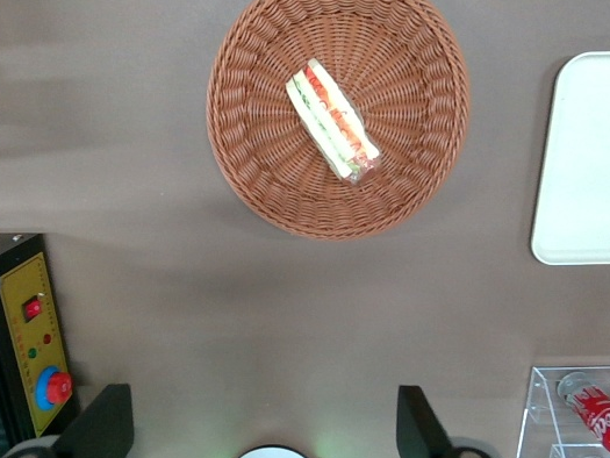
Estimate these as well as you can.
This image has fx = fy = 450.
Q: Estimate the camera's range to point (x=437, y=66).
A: 51 centimetres.
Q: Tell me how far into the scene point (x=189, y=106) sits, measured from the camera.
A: 56 centimetres.
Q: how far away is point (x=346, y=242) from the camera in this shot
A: 61 centimetres.
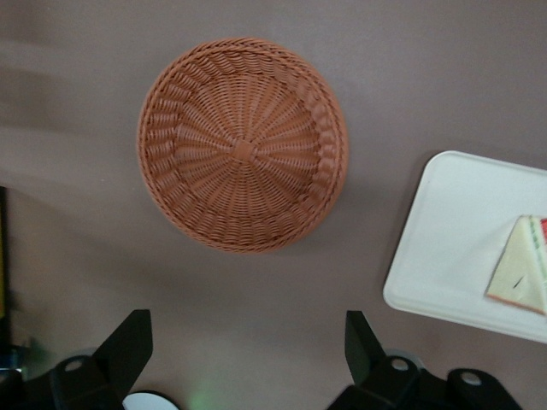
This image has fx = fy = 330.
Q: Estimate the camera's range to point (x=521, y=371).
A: 57 centimetres.
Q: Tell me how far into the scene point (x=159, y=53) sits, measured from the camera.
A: 48 centimetres.
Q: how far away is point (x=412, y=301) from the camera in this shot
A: 55 centimetres.
